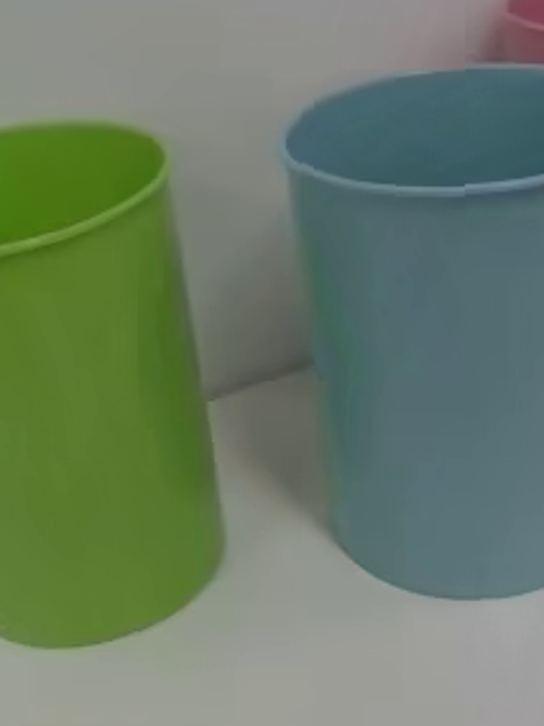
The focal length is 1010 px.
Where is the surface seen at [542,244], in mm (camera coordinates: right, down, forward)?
(108, -47, 402)

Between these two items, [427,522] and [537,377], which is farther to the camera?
[427,522]

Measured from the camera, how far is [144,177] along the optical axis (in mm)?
494

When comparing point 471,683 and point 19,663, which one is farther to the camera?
point 19,663

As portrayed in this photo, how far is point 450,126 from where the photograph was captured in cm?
52.8

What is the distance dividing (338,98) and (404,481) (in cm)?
19.2

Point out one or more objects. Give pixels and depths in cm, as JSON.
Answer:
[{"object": "light blue bin", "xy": [468, 336], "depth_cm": 42.4}]

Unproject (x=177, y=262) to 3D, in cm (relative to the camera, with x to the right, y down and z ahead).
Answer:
(-4.4, -4.7, 47.1)

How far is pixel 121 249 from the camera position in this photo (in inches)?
16.53

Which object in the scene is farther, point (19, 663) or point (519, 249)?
point (19, 663)

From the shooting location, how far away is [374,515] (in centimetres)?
50.4

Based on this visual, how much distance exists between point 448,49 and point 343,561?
33.4 cm

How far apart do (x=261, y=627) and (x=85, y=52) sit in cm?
32.5

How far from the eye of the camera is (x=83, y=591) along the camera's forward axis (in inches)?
19.38

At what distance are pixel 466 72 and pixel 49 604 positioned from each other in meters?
0.341

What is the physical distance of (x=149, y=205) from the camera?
1.402 ft

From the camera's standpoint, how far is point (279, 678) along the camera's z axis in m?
0.477

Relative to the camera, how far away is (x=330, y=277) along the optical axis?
44.4 centimetres
